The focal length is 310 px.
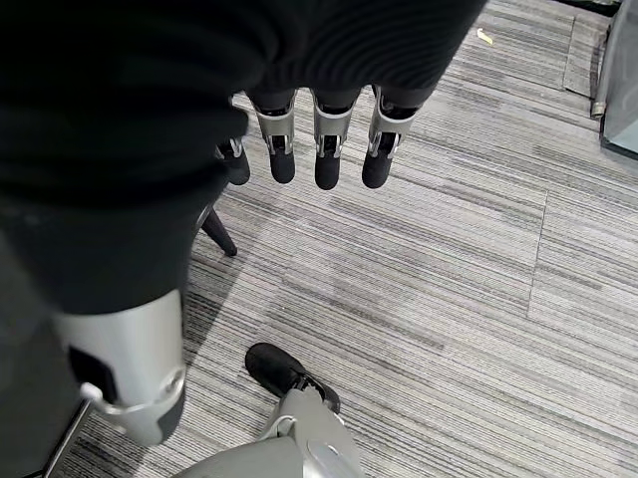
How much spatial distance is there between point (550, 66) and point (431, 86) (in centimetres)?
99.2

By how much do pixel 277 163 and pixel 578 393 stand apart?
0.661m

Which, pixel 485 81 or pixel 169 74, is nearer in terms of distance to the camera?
pixel 169 74

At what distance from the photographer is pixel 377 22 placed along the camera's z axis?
2.84 inches

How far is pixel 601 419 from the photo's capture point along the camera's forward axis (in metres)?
0.519

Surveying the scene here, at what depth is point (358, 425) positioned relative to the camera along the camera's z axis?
532mm

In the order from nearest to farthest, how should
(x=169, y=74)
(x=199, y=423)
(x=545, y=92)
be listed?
(x=169, y=74) → (x=199, y=423) → (x=545, y=92)

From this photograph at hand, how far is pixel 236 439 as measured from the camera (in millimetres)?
533

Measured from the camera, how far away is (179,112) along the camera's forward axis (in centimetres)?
6.1

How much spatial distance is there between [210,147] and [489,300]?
649 millimetres

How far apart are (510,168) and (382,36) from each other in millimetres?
764

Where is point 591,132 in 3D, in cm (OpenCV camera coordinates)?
(66.2, -27.9, 71.6)

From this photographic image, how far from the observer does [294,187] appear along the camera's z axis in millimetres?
690

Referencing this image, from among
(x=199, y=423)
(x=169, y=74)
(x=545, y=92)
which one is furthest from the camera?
(x=545, y=92)

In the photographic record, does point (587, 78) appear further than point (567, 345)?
Yes

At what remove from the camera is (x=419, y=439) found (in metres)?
0.522

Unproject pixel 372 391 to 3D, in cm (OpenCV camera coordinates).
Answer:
(12.0, 24.0, 54.8)

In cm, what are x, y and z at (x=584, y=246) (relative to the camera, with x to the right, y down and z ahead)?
(55.8, -1.5, 62.3)

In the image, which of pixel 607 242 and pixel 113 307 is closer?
pixel 113 307

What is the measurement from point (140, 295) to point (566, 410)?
70.6cm

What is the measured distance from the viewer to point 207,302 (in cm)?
61.2

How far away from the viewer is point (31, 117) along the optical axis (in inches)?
2.09

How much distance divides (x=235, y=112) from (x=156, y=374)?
0.077 metres
